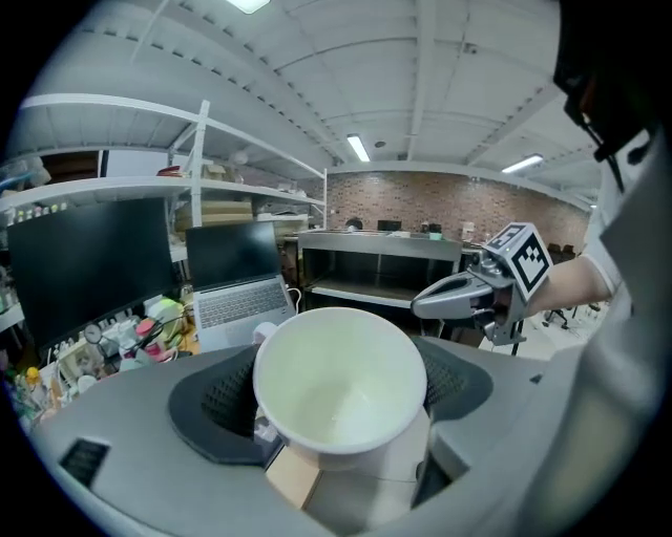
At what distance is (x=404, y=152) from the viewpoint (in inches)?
122.97

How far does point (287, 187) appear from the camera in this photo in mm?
1957

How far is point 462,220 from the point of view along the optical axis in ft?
10.356

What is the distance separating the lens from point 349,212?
4038 millimetres

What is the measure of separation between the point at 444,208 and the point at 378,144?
2.228 m

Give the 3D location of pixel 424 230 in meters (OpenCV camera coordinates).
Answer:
(1.977, -0.837, 3.289)

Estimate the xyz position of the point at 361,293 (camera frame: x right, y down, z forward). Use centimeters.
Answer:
(12.0, 13.5, 78.8)

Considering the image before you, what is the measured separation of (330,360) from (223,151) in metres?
1.798

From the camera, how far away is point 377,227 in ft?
11.907

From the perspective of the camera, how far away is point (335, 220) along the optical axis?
419.9cm

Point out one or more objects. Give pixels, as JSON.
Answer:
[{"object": "cup", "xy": [338, 378]}]

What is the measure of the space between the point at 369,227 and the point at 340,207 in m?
0.936

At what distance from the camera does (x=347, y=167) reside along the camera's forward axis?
3668mm

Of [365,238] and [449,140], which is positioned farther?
[449,140]

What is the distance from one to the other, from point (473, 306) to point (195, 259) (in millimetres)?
744

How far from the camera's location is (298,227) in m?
1.816

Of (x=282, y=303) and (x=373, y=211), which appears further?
(x=373, y=211)

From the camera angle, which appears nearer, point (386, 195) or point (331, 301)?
point (331, 301)
